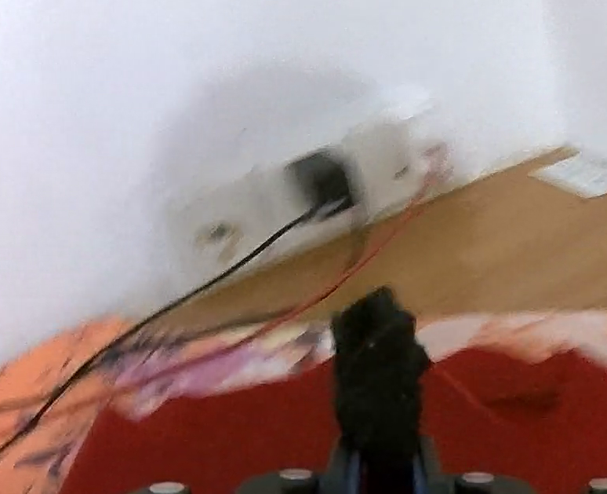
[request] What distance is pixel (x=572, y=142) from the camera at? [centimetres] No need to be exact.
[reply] 59 cm
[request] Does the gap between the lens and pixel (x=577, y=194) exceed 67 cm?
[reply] no
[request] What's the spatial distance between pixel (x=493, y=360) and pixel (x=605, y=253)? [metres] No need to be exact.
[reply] 0.17 m
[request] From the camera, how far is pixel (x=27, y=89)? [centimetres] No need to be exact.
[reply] 44 cm
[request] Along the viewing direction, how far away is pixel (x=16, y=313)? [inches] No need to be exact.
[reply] 20 in
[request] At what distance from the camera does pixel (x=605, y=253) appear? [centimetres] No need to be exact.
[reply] 41 cm
